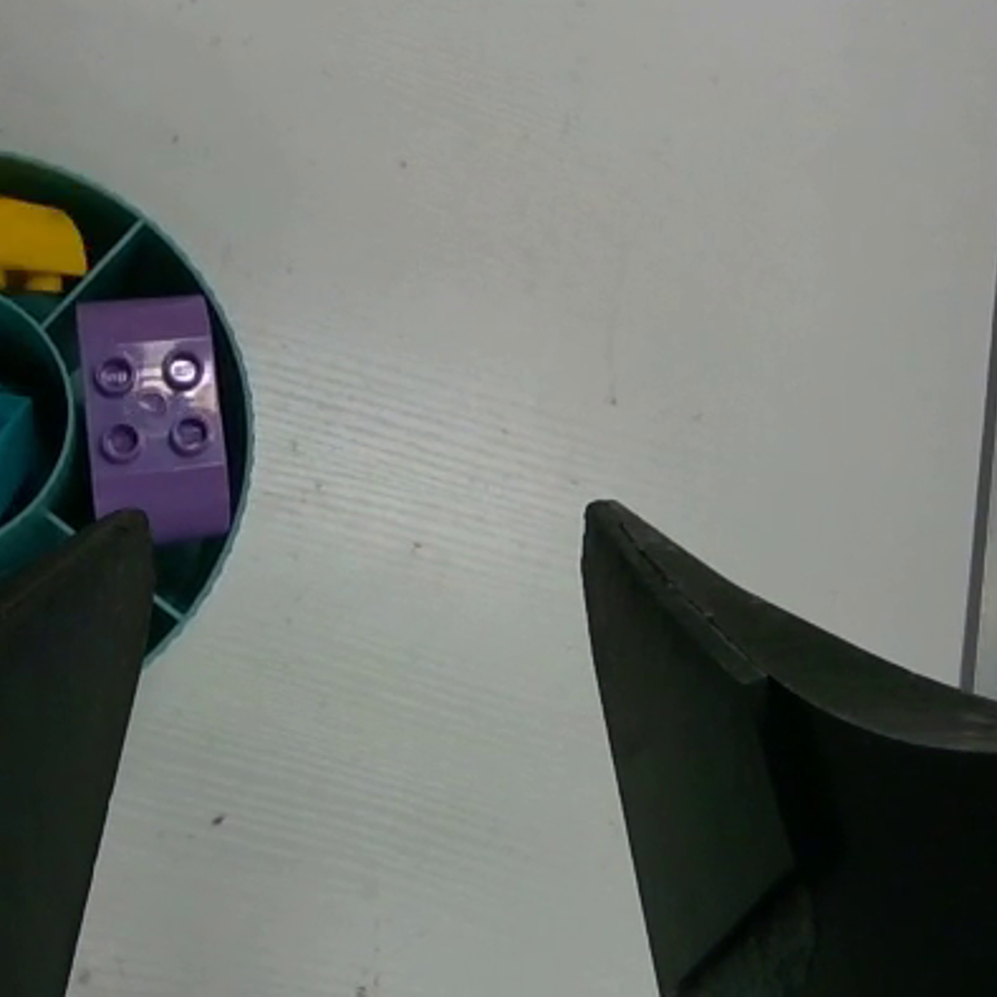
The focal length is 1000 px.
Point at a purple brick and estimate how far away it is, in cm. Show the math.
Pixel: (157, 460)
Edge pixels: (139, 300), (165, 541)
Size in pixels = √((165 − 139)² + (541 − 300)²) = 242 px
Physical size ≈ 5.9 cm
Depth = focal length × physical size / size in pixels = 1000 × 5.9 / 242 = 24.4 cm
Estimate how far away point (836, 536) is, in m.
0.406
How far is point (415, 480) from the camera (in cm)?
36.3
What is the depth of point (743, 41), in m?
0.448
